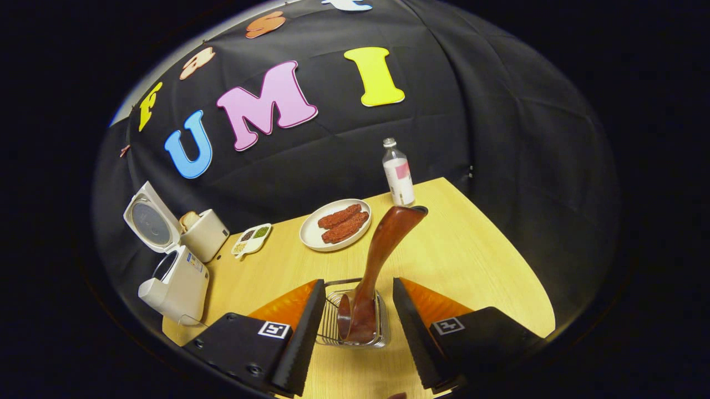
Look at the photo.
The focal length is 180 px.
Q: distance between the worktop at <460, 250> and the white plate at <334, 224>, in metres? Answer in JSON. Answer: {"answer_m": 0.304}
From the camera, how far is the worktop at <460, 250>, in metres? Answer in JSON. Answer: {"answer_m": 0.260}
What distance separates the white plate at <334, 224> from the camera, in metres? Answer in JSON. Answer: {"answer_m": 0.448}
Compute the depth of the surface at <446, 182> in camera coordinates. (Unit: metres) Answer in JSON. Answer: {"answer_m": 0.468}
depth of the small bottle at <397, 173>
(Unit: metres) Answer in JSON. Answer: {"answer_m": 0.380}
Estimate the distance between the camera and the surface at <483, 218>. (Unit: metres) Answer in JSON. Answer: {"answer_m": 0.299}
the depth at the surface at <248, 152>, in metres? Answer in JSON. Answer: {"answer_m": 0.557}
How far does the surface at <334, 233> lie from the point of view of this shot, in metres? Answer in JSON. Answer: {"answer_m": 0.413}
